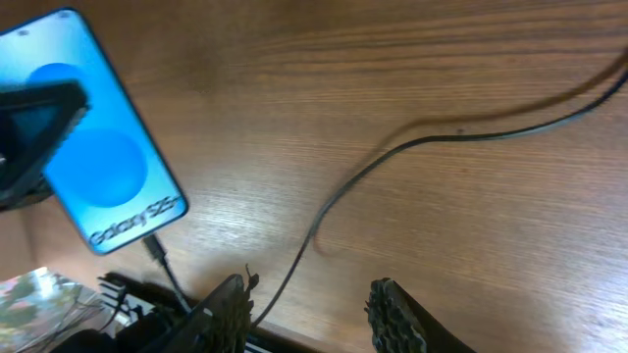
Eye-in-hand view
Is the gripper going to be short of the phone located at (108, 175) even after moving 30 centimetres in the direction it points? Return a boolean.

False

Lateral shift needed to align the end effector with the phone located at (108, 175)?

Left: 14.1 centimetres

